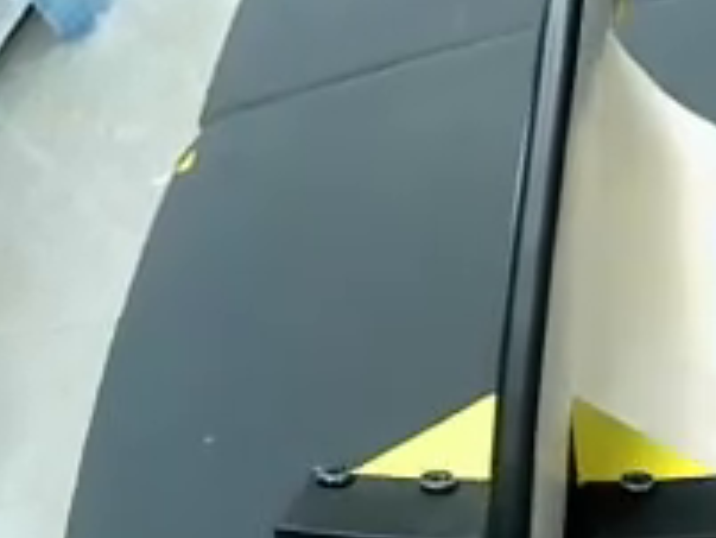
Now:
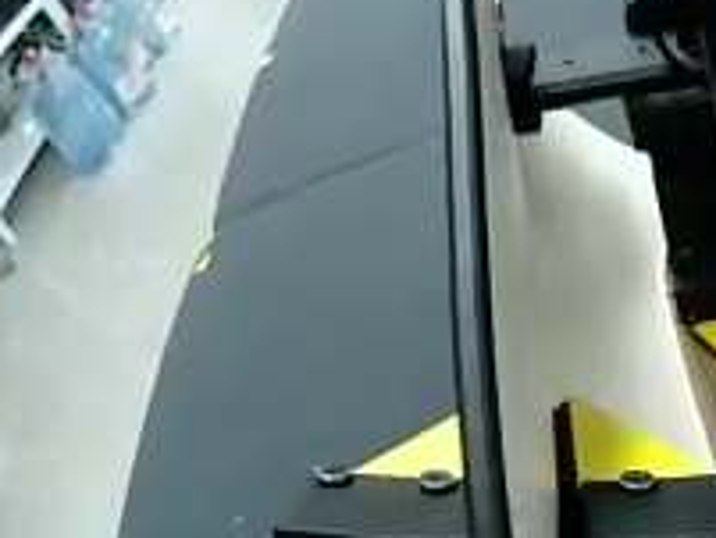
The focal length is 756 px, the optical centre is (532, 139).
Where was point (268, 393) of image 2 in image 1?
[248, 309]
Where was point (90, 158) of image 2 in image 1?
[74, 25]
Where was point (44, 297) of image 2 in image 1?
[16, 161]
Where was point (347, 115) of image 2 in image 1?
[347, 20]
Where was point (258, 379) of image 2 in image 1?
[237, 292]
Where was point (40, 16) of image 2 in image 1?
out of view
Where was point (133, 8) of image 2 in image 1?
out of view
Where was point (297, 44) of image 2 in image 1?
out of view
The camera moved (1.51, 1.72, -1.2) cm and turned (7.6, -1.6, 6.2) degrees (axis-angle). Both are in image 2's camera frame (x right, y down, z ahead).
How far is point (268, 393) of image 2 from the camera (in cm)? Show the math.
Match in image 1: (248, 309)
Lens distortion: too large to triangulate
Estimated depth ~ 38.0 cm
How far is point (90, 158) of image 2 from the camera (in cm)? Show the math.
Match in image 1: (74, 25)
Lens distortion: too large to triangulate
Estimated depth ~ 284.6 cm
